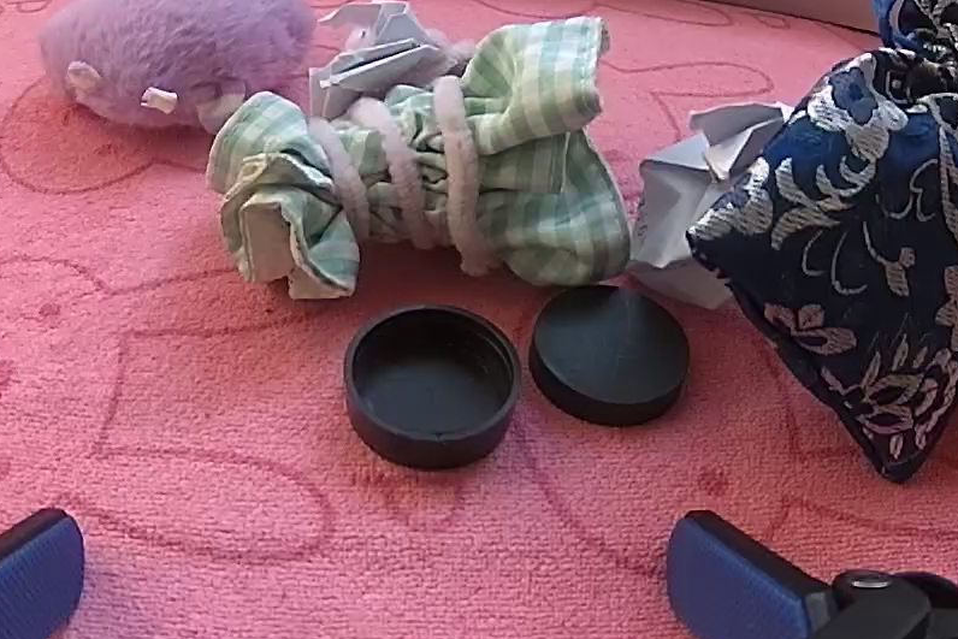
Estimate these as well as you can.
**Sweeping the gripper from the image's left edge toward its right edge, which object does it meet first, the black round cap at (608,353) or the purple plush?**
The purple plush

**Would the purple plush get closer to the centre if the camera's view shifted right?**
No

